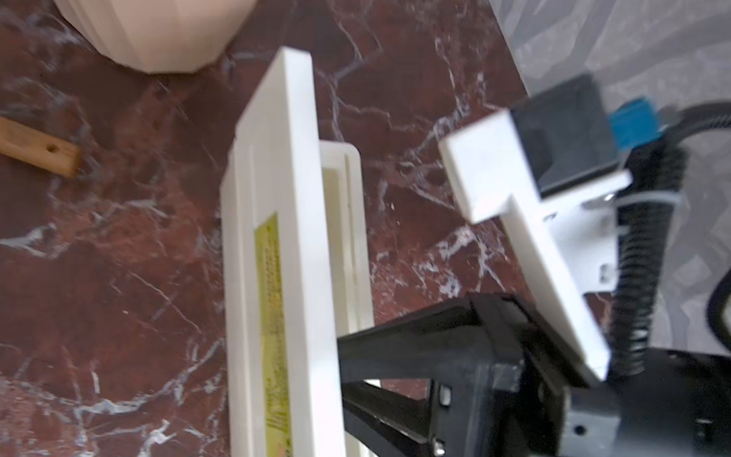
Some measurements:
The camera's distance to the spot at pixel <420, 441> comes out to 17.3 cm.
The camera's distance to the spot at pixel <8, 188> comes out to 23.9 cm.
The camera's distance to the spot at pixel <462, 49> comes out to 51.8 cm.
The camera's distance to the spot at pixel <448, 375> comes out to 15.1 cm.
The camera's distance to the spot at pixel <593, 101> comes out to 14.6 cm.
